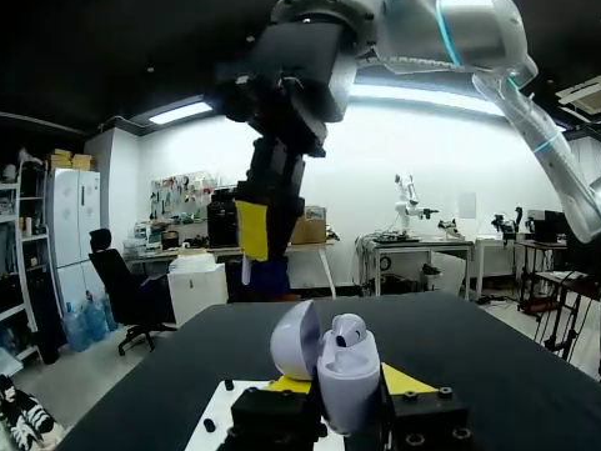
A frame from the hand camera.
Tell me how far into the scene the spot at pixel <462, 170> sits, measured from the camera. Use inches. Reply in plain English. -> Relative to the camera, the spot at pixel <462, 170> sits at a depth of 113.1 inches.
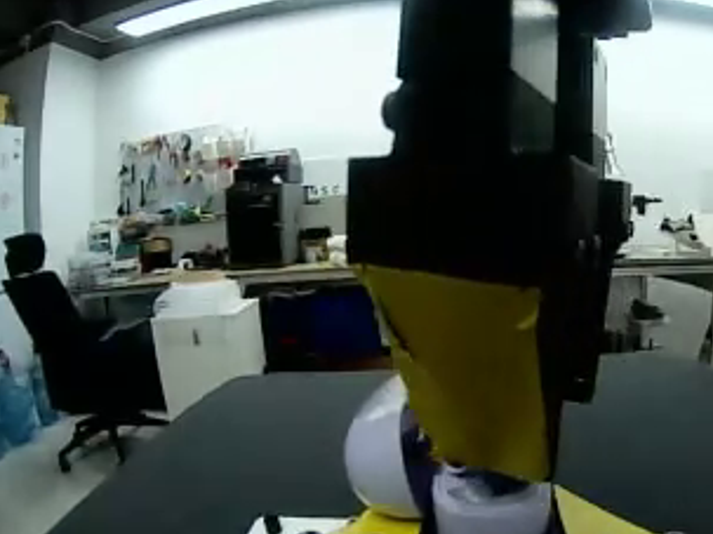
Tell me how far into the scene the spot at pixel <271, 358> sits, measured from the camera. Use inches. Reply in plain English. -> Relative to the camera, the spot at pixel <271, 358> sits at a depth of 108.4 inches.
